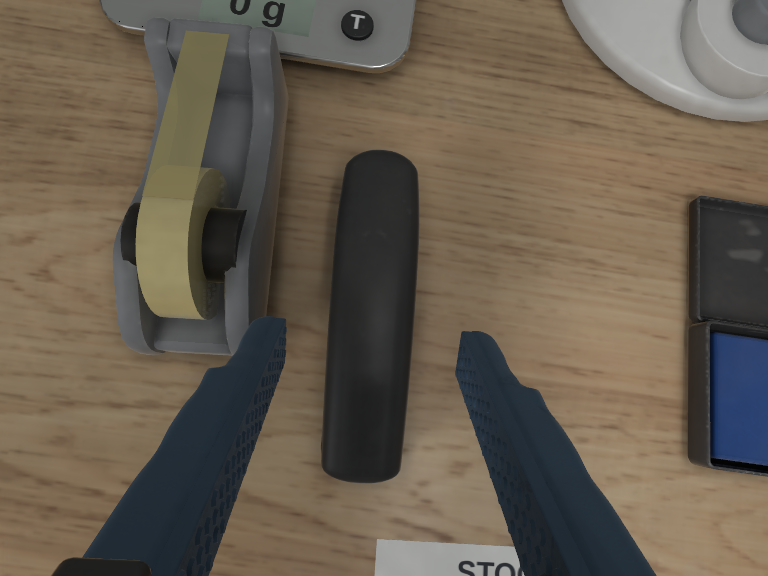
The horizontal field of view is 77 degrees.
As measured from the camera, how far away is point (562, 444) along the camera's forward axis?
107 mm

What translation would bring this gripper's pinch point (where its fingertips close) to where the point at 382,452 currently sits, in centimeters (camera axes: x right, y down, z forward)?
(0.3, 4.7, 2.9)

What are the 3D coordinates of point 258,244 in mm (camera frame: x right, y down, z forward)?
(-56, -19, 215)

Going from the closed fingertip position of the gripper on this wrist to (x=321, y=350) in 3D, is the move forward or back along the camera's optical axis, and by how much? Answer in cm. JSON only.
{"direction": "forward", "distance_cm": 8.0}

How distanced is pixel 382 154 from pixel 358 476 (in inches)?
5.31

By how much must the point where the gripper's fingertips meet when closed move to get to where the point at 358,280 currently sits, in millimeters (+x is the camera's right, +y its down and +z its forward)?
(-6, -23, 30)

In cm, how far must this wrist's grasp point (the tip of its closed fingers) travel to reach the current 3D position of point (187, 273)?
7.7

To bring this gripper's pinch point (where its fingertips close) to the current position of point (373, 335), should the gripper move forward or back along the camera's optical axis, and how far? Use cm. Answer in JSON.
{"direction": "forward", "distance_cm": 2.8}

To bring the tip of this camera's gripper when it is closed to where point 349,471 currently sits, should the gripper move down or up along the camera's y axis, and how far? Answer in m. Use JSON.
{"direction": "down", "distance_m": 0.054}

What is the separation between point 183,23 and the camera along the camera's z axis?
0.219 meters

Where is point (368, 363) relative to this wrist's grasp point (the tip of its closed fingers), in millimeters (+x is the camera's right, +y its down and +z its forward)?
(-2, 10, 28)

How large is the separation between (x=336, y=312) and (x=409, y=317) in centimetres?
3.0

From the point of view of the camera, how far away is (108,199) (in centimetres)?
25.6

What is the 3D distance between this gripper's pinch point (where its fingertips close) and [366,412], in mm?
41

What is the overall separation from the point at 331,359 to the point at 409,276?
0.153ft

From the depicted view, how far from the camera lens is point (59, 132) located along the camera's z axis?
262 millimetres

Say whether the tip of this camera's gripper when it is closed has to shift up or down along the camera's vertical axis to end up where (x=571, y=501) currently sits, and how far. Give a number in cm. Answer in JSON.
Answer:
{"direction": "down", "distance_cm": 1.9}

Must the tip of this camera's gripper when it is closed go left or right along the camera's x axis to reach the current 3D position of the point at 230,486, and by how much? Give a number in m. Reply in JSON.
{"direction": "left", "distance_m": 0.027}

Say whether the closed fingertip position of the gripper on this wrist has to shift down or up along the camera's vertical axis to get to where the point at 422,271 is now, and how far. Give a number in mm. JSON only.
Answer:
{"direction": "up", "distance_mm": 29}

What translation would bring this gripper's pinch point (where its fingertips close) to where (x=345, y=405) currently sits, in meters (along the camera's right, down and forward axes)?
(-0.012, 0.027, 0.028)
